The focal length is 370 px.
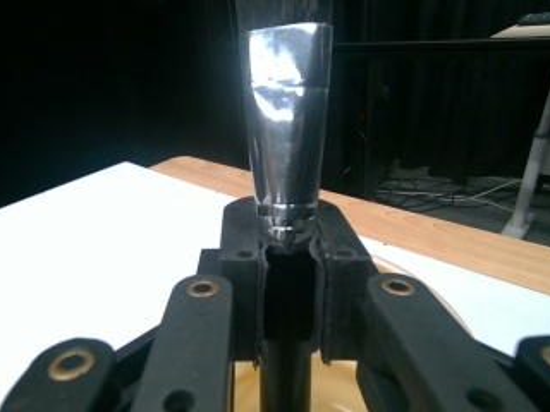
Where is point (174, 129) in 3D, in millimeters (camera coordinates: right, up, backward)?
(-384, 290, -1394)

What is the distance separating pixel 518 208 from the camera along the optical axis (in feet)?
4.817

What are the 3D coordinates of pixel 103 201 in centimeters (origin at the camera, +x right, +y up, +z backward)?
(-20.1, 0.5, -42.3)

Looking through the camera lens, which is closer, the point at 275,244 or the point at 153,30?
the point at 275,244

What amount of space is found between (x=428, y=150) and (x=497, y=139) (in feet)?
0.966

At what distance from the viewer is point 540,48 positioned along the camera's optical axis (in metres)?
0.804

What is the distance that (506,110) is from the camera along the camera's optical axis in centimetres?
169.6

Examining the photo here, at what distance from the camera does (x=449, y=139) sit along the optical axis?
1865mm

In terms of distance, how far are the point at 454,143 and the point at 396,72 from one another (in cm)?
44.0

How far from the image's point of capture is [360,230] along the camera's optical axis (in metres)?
0.372

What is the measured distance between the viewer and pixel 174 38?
4.244 feet

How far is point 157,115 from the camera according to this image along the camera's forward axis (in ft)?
4.325

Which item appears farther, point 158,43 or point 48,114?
point 158,43

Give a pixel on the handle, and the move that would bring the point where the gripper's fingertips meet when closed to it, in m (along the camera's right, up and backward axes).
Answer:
(287, 258), offset (0.003, -0.005, 0.030)

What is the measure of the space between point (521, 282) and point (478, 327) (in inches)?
3.52

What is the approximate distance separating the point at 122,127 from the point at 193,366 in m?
1.302

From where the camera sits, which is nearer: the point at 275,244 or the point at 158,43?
the point at 275,244

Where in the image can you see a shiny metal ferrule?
(287, 110)

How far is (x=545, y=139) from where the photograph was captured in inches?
51.20
